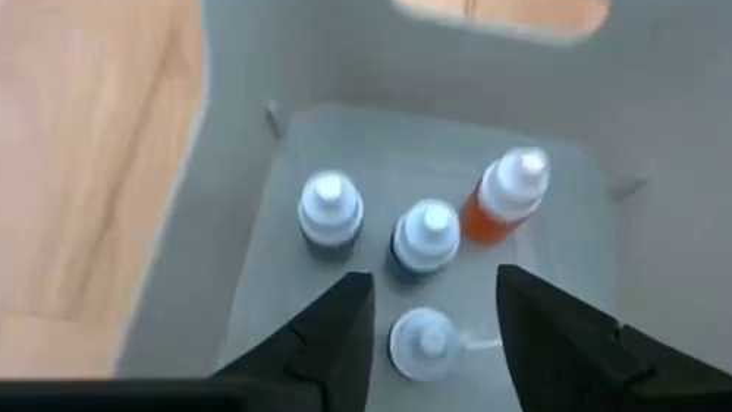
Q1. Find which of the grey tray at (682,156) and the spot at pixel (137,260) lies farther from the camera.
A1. The spot at pixel (137,260)

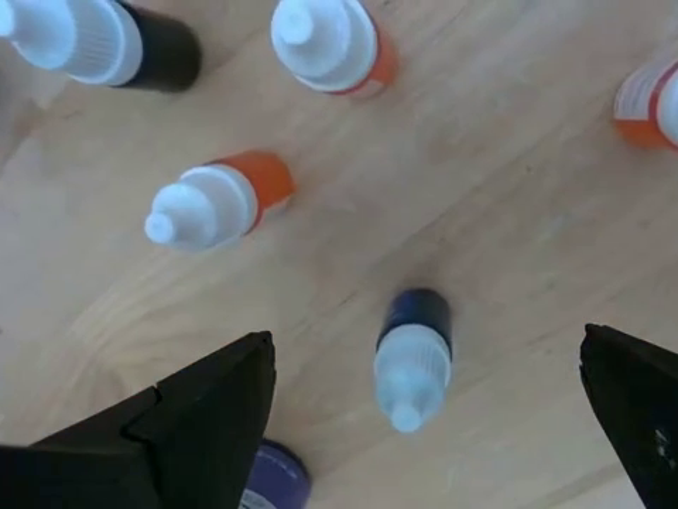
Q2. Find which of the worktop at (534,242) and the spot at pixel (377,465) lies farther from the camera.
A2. The spot at pixel (377,465)

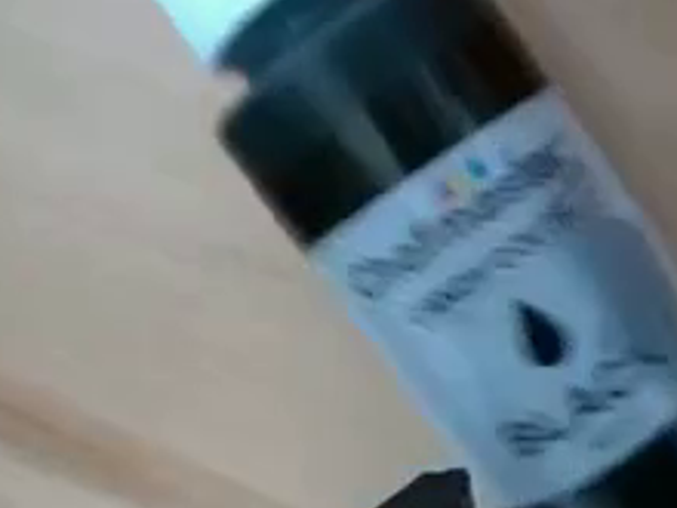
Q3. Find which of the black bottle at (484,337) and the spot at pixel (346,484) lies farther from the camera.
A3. The spot at pixel (346,484)

